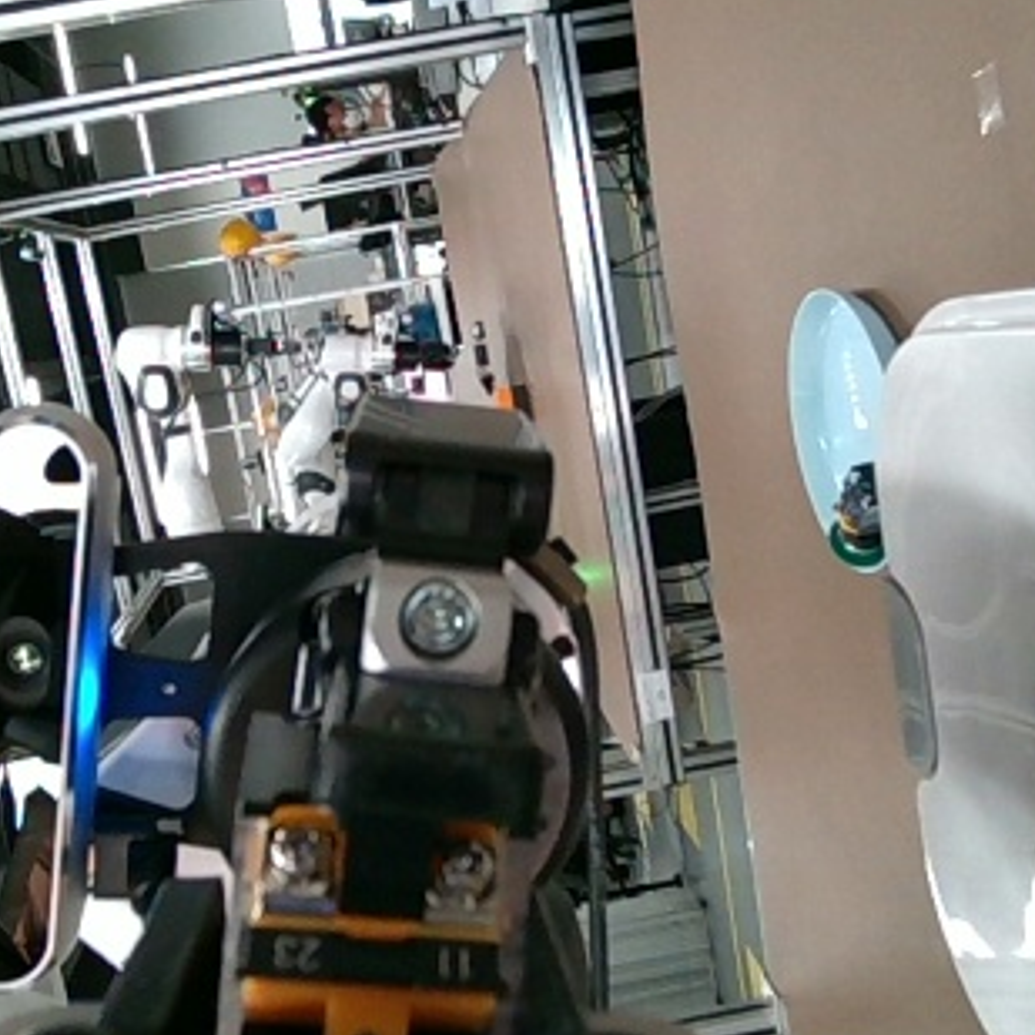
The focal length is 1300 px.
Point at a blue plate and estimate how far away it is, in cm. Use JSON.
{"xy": [839, 350], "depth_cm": 84.5}
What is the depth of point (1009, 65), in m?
0.593
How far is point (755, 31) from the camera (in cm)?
93.7
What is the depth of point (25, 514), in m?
0.250
